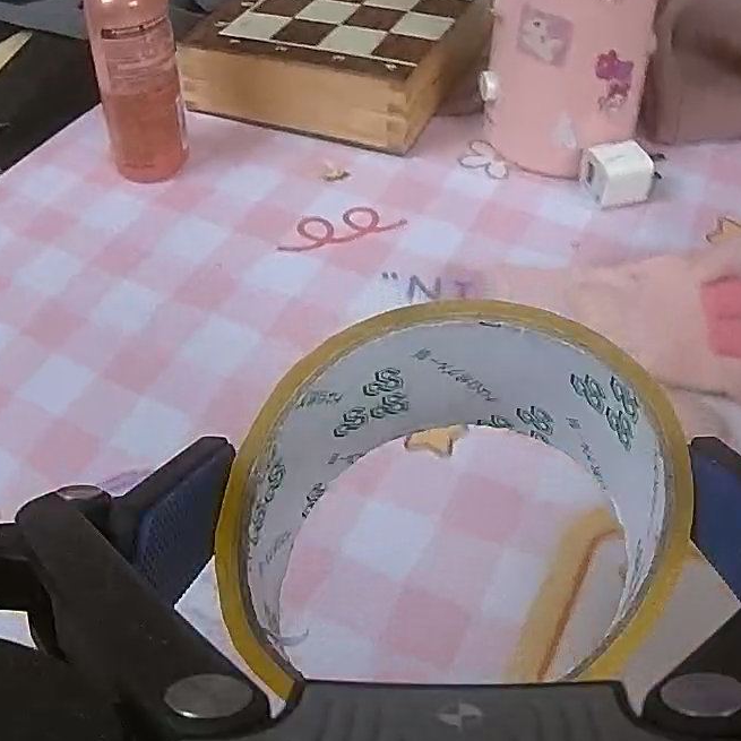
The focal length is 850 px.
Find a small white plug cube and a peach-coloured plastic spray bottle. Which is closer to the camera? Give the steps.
Small white plug cube: at (614, 174), depth ≈ 42.3 cm
Peach-coloured plastic spray bottle: at (130, 52), depth ≈ 38.1 cm
Comparison: 38.1 < 42.3
Answer: peach-coloured plastic spray bottle
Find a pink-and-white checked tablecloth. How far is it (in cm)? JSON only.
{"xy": [53, 334], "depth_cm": 34.8}
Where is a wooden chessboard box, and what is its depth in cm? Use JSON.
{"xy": [342, 27], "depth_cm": 47.1}
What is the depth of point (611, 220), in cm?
43.0
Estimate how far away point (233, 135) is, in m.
0.471
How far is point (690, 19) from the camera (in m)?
0.512
